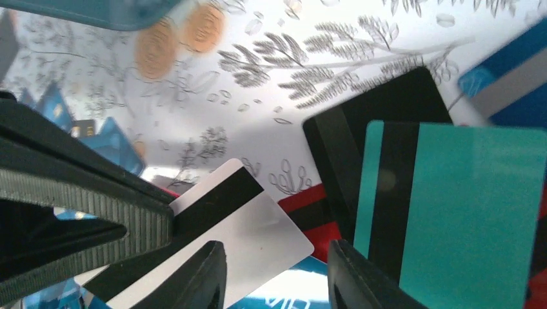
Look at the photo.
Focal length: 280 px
> How big is the sideways gap from the hand to the black card at 405,100, and which way, in millimeters?
47 mm to the right
> Ignoring left-right and up-down, how far ahead of the fingers along the tool axis is the black card at 405,100, in millimeters?
~33 mm
> How much higher or lower than the tool line is the black card at 405,100, as seen by the wrist camera, in millimeters?
46 mm up
